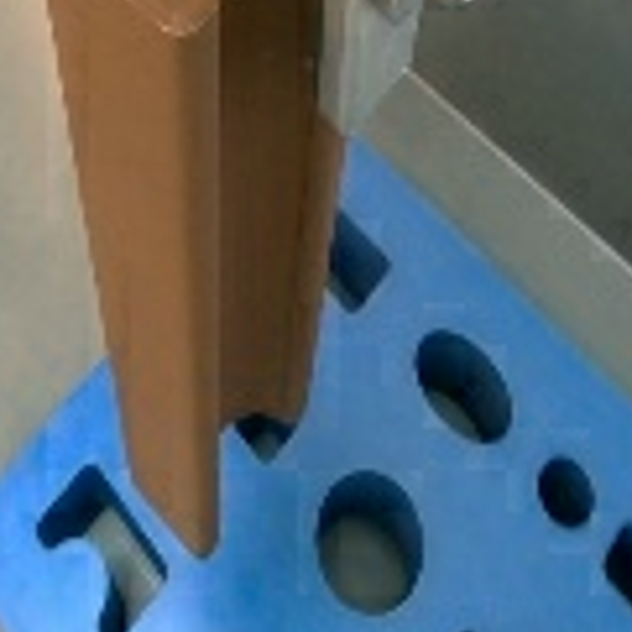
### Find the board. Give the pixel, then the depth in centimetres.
(488,582), 33.7 centimetres

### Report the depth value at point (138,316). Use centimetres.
15.1

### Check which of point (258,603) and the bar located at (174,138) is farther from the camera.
point (258,603)

